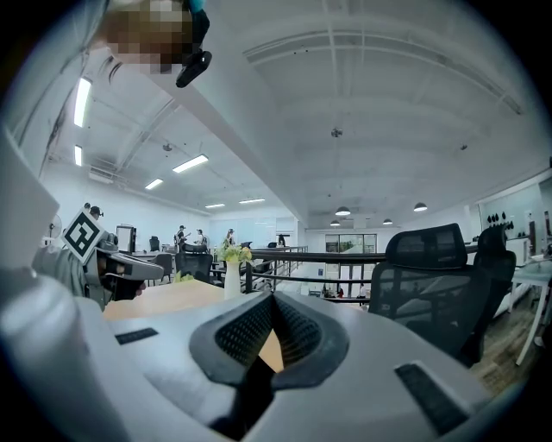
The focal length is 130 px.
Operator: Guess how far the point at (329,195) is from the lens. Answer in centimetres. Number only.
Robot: 464.6
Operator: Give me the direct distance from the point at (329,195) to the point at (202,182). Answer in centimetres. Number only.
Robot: 465.5
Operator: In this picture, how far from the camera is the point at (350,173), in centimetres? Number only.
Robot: 347.3
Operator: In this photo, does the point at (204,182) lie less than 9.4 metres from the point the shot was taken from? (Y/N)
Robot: Y
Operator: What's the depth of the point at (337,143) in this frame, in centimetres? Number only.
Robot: 254.1
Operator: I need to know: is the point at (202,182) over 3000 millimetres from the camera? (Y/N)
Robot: Y
